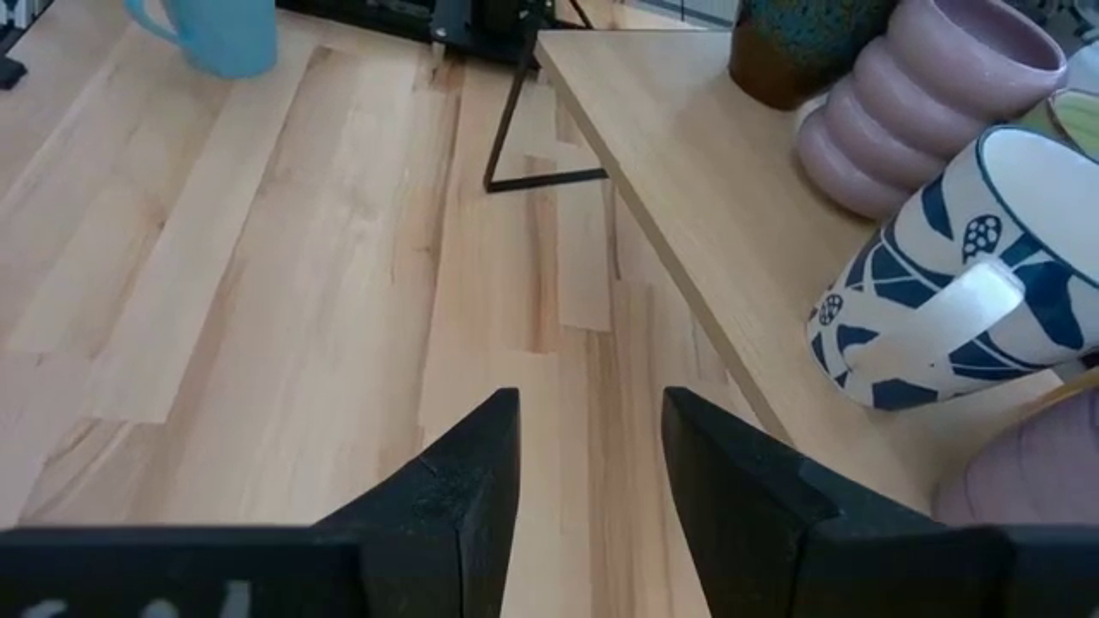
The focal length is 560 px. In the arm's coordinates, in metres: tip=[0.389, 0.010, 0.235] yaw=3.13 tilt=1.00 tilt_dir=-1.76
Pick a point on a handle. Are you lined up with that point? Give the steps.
Handle: at (983, 294)
Where the gripper would land if it went straight down: (446, 599)
Gap right in the picture: about 0.133 m
Gap up in the picture: about 0.059 m
Picture right, in the arm's axes = (cos(yaw), sin(yaw)) = (cos(3.13), sin(3.13)) = (-1.000, 0.012)
Picture up, in the arm's axes = (-sin(yaw), cos(yaw)) = (-0.012, -1.000)
Move = gap right * picture right + gap up * picture up = 0.133 * (-1.000, 0.012) + 0.059 * (-0.012, -1.000) = (-0.134, -0.057) m
Goal = tip + move = (0.389, 0.010) + (-0.134, -0.057) = (0.255, -0.047) m
Length of the move = sqrt((-0.134)^2 + (-0.057)^2) = 0.146 m
Lined up (within 0.02 m)? 0.146 >= 0.02, so no
